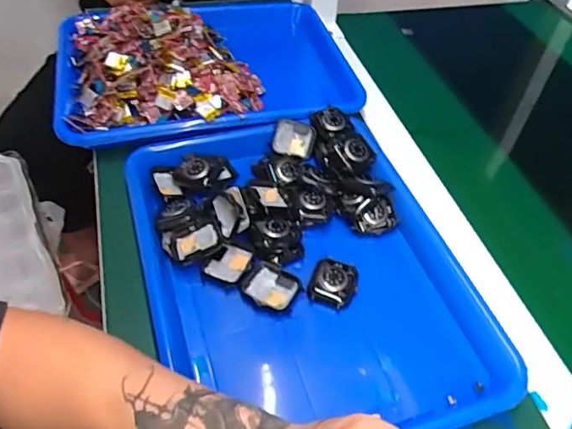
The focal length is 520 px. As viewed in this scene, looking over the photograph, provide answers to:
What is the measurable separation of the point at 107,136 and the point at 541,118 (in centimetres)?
79.7

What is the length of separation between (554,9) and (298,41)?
441 mm

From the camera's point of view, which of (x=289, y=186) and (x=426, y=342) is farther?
(x=289, y=186)

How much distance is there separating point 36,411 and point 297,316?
0.630 feet

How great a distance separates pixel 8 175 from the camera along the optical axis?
0.82 metres

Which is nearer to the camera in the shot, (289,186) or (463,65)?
(289,186)

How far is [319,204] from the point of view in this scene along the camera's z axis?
0.48 metres

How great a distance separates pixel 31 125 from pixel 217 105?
0.67 m

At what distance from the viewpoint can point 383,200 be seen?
48.1cm

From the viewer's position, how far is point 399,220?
485 millimetres

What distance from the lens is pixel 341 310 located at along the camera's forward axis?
434mm

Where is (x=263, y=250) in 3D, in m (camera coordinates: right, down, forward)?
(-0.019, 0.031, 0.449)

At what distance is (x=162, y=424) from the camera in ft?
0.93

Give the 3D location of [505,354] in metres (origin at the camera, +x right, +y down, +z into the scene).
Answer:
(0.158, 0.101, 0.375)

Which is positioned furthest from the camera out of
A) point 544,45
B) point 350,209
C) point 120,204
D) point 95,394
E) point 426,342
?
point 544,45

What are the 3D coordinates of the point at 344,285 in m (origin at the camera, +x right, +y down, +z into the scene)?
(0.049, 0.059, 0.433)

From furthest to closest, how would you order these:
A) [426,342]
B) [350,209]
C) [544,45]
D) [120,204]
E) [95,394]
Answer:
[544,45] → [120,204] → [350,209] → [426,342] → [95,394]

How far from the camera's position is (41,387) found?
1.031 feet

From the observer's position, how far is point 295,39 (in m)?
0.74

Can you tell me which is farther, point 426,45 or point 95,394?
point 426,45

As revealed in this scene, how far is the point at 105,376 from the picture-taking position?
0.30 m

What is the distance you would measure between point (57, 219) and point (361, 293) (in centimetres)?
60.6

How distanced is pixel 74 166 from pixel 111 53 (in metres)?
0.58
